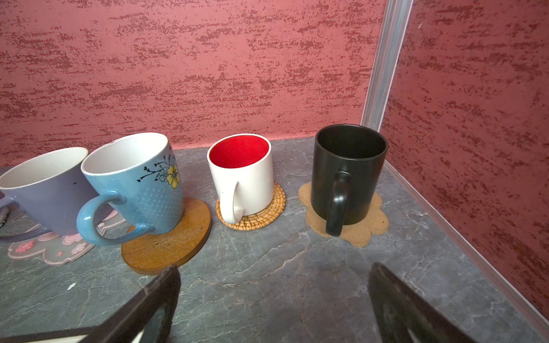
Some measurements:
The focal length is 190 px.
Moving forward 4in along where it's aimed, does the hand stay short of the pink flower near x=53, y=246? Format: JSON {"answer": true}
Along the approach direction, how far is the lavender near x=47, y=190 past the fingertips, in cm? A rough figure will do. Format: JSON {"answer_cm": 13}
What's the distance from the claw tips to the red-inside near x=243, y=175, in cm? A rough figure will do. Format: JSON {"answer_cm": 14}
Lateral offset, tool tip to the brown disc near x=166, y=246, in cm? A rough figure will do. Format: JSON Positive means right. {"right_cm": -13}
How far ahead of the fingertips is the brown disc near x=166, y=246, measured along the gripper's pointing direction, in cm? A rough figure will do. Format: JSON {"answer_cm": 11}
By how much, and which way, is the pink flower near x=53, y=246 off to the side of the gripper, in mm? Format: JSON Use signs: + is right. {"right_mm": -291}
